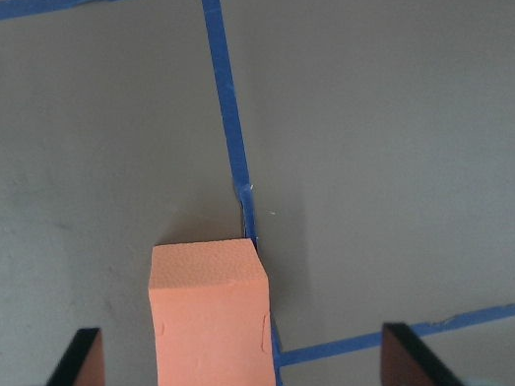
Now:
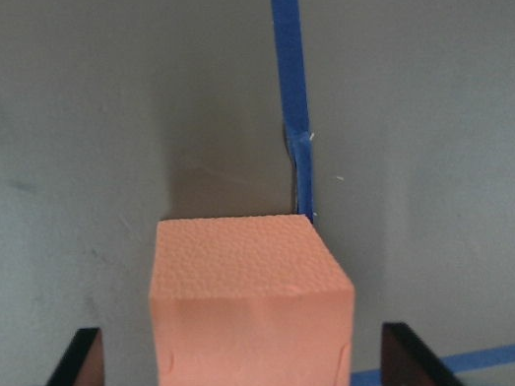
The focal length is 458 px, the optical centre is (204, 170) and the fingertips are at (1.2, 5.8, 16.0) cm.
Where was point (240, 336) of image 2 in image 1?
[203, 311]
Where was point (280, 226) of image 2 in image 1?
[232, 246]
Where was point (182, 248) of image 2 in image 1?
[168, 262]
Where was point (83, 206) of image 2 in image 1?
[103, 238]
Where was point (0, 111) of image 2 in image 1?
[49, 179]
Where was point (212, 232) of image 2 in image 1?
[188, 252]
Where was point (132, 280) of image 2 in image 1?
[136, 287]
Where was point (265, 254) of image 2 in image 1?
[219, 263]
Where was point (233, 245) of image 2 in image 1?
[200, 259]
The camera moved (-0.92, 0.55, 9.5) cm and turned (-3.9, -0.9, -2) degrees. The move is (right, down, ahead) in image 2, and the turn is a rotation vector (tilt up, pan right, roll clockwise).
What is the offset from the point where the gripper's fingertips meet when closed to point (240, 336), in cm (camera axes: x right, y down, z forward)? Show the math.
Match in image 1: (203, 311)
Lens distortion: small
With the camera's turn undone = (203, 311) rotated by (3.9, 0.9, 2) degrees = (206, 278)
Shift in y = 278 - 336 = -58 px
Pixels from centre = 278 - 170 = 108 px
Depth = (focal length * move down - pixels from centre * move ahead) / shift = (458 * 0.55 - 108 * 9.5) / (-58) = (251.9 - 1026) / (-58) = -774.1 / (-58) = 13.3 cm
Right of the camera = (x - centre x) * depth / focal length = (240 - 204) * 13.3 / 458 = 1.0 cm
Down from the camera = (y - centre y) * depth / focal length = (336 - 170) * 13.3 / 458 = 4.8 cm
Offset = (right, down, depth) - fingertips = (1.0, 4.8, 13.3) - (1.2, 5.8, 16.0) = (-0.2, -1.0, -2.7) cm
Between the fingers? maybe
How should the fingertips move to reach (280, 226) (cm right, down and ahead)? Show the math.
Match in image 1: (232, 246)
Lens distortion: small
With the camera's turn undone = (232, 246) rotated by (3.9, 0.9, 2) degrees = (237, 215)
Shift in x = 237 - 280 = -43 px
Pixels from centre = 237 - 204 = 33 px
Depth = (focal length * move right - pixels from centre * move ahead) / shift = (458 * (-0.92) - 33 * 9.5) / (-43) = (-421.36 - 313.5) / (-43) = -734.86 / (-43) = 17.1 cm
Right of the camera = (x - centre x) * depth / focal length = (280 - 204) * 17.1 / 458 = 2.8 cm
Down from the camera = (y - centre y) * depth / focal length = (226 - 170) * 17.1 / 458 = 2.1 cm
Offset = (right, down, depth) - fingertips = (2.8, 2.1, 17.1) - (1.2, 5.8, 16.0) = (1.6, -3.7, 1.1) cm
Between the fingers? no
